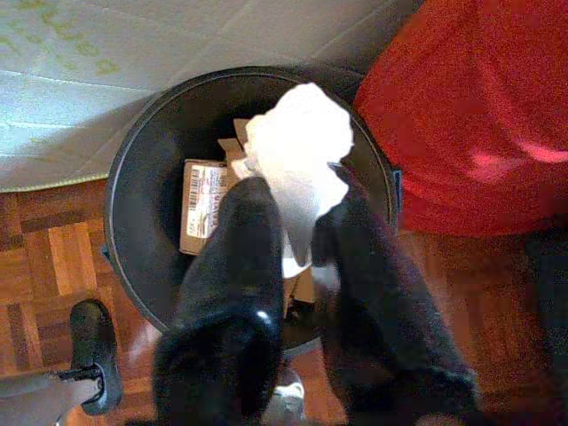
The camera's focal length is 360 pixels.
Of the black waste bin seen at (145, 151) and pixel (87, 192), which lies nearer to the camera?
Closer: the black waste bin seen at (145, 151)
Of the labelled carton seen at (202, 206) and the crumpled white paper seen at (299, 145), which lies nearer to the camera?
Closer: the crumpled white paper
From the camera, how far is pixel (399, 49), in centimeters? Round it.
28 cm, roughly.
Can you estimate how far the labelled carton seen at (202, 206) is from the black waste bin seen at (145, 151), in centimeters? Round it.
12 cm or so.
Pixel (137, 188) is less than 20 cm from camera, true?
No
